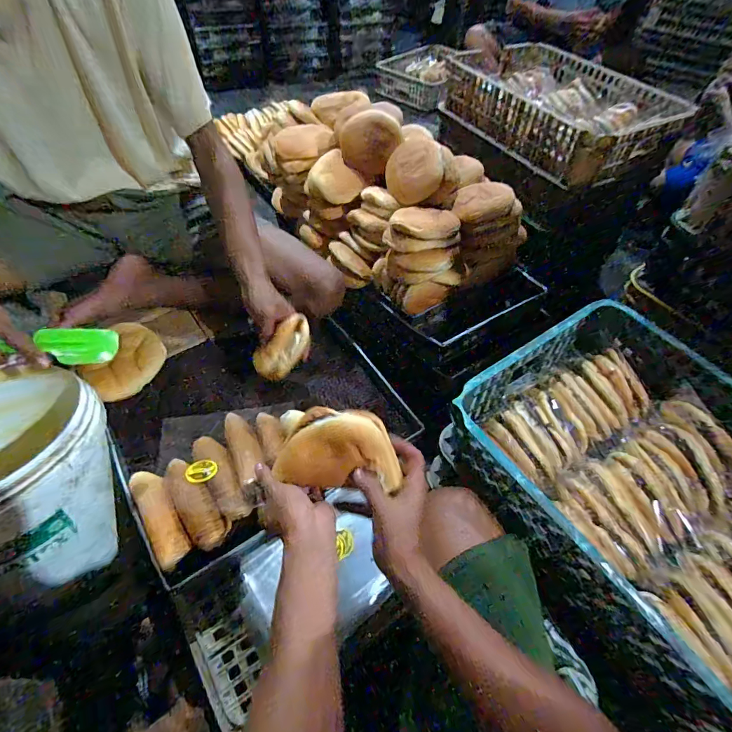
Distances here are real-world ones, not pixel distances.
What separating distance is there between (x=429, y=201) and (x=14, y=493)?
879mm

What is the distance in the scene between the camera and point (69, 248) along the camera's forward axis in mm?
815

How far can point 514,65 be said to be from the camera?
1.42m

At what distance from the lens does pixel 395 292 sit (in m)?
0.93

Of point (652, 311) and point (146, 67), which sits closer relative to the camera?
point (146, 67)

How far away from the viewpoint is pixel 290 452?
0.48 meters

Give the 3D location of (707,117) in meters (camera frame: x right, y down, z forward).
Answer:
(1.228, -0.895, 1.468)

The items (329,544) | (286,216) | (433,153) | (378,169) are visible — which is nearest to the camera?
(329,544)

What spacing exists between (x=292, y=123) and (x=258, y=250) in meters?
0.61

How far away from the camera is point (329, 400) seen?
764mm

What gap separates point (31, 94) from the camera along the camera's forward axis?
637mm

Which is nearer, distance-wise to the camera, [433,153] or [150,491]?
[150,491]

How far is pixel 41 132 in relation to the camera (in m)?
0.68

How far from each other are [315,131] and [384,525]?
3.342ft

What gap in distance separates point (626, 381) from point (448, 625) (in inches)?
21.86

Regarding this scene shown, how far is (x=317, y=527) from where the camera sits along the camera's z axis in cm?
42.3

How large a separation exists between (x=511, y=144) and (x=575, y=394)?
0.78 meters

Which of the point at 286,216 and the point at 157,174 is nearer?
the point at 157,174

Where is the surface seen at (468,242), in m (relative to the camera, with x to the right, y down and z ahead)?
(0.226, -0.274, 0.903)

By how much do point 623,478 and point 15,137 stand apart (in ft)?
3.67

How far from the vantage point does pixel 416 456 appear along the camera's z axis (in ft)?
1.58

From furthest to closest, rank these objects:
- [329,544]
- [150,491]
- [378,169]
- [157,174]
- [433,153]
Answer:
1. [378,169]
2. [433,153]
3. [157,174]
4. [150,491]
5. [329,544]

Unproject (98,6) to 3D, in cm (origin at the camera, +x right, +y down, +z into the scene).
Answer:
(-37.9, -51.0, 57.8)
